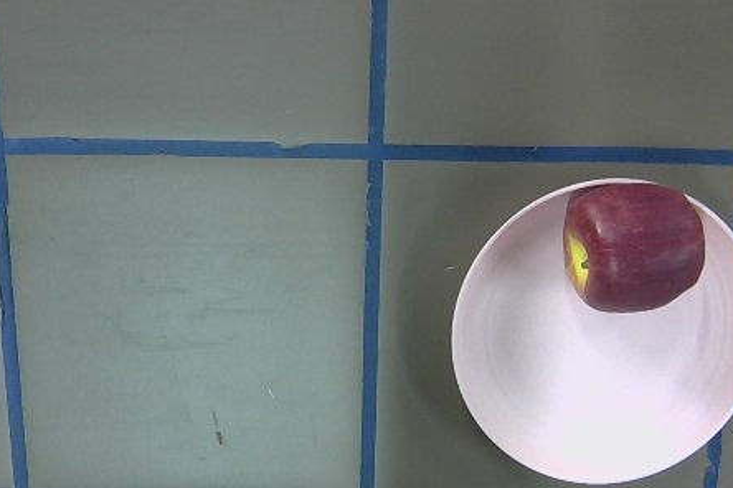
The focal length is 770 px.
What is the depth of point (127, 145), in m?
0.482
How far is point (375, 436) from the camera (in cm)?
52.5
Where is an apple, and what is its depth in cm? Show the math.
Location: (633, 234)
Endpoints: (563, 248), (704, 248)
Size in the image = 704 - 563 = 141 px
True size ≈ 7.8 cm
Distance from the camera = focal length * true size / size in the image = 770 * 7.8 / 141 = 42.6 cm
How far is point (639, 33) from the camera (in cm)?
47.2
